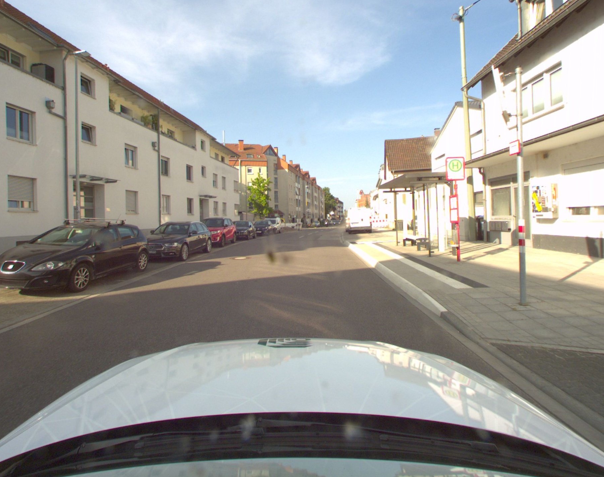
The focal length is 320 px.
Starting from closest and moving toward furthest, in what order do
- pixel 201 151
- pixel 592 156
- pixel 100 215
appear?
pixel 592 156, pixel 100 215, pixel 201 151

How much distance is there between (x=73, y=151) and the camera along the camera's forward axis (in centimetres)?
1429

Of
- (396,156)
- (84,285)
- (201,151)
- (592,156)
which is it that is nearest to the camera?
(84,285)

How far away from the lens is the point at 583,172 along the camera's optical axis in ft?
30.2

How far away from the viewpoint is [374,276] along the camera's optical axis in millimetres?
8374

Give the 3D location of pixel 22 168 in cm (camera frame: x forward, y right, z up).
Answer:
(1192, -1113, 273)

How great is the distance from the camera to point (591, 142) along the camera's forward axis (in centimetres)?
877

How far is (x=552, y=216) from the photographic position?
999 cm

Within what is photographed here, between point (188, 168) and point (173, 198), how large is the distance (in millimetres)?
4063

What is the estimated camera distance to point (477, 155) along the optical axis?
52.0ft

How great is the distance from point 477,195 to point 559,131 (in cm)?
891

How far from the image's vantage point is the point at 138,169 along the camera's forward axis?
19.3 meters

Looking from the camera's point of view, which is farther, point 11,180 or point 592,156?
point 11,180

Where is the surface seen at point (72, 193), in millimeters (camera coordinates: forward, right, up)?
(14382, -10849, 2088)

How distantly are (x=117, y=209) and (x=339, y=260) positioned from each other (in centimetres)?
1338

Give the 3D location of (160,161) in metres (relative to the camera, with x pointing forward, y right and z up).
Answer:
(21.57, -9.95, 5.31)

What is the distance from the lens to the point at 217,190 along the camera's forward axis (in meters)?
31.9

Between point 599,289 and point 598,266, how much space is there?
242 centimetres

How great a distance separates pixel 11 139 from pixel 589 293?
1747 cm

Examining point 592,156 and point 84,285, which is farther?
point 592,156

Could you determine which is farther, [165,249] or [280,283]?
[165,249]

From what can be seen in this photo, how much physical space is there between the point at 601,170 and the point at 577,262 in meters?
2.57

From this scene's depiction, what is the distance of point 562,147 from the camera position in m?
9.66
